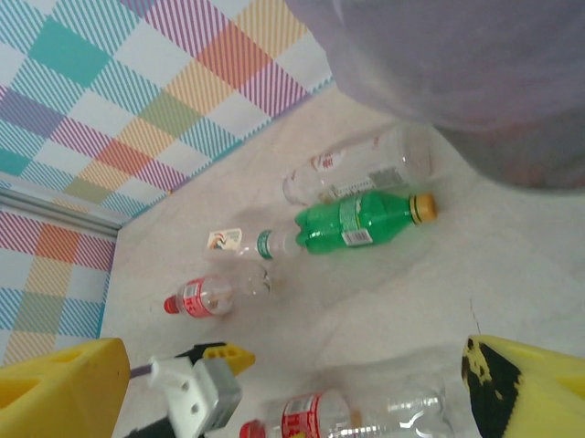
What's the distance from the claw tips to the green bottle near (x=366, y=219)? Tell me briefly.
Measured from the fingertips, the green bottle near (x=366, y=219) is 11.8 inches away.
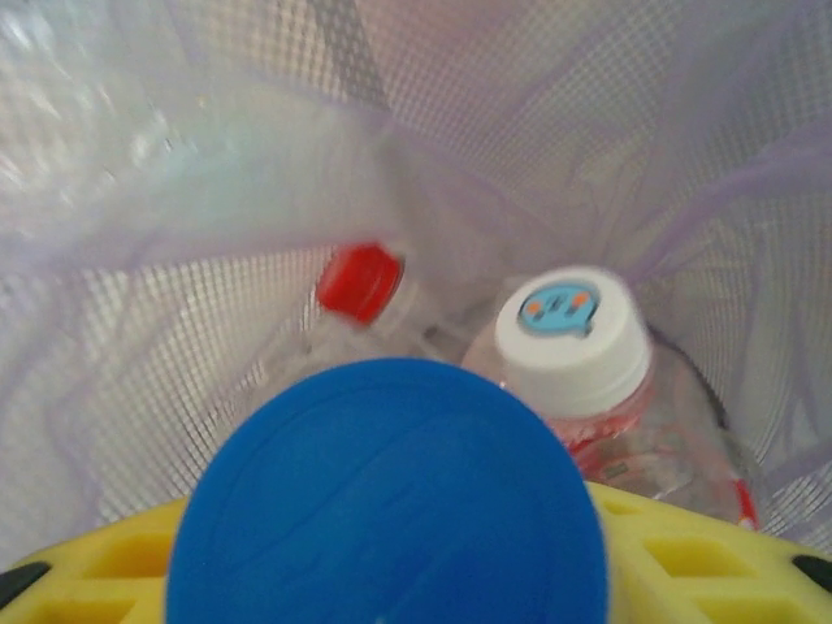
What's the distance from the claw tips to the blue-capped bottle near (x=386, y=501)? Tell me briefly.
Measured from the fingertips, the blue-capped bottle near (x=386, y=501) is 1.3 inches away.
